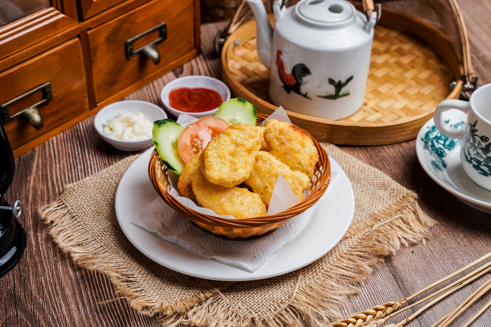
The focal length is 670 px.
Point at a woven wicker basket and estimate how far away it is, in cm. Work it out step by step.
Location: (247, 223)
Edges: (166, 202), (325, 191)
Apparent size = √((325 − 166)² + (202 − 191)²) = 159 px
True size ≈ 15.2 cm
Depth = focal length × true size / apparent size = 670 × 15.2 / 159 = 64.1 cm
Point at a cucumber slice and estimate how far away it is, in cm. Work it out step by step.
Location: (168, 143)
Edges: (161, 119), (176, 174)
Apparent size = √((176 − 161)² + (174 − 119)²) = 57 px
True size ≈ 5.8 cm
Depth = focal length × true size / apparent size = 670 × 5.8 / 57 = 68.2 cm
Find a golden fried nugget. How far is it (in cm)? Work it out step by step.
Location: (226, 199)
Edges: (191, 183), (265, 213)
Apparent size = √((265 − 191)² + (213 − 183)²) = 80 px
True size ≈ 7.9 cm
Depth = focal length × true size / apparent size = 670 × 7.9 / 80 = 66.2 cm
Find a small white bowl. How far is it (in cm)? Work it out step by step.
Location: (132, 108)
Edges: (95, 129), (165, 112)
Apparent size = √((165 − 95)² + (129 − 112)²) = 72 px
True size ≈ 9.1 cm
Depth = focal length × true size / apparent size = 670 × 9.1 / 72 = 84.7 cm
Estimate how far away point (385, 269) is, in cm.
69.0
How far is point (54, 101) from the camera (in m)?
0.802
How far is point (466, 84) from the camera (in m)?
0.887
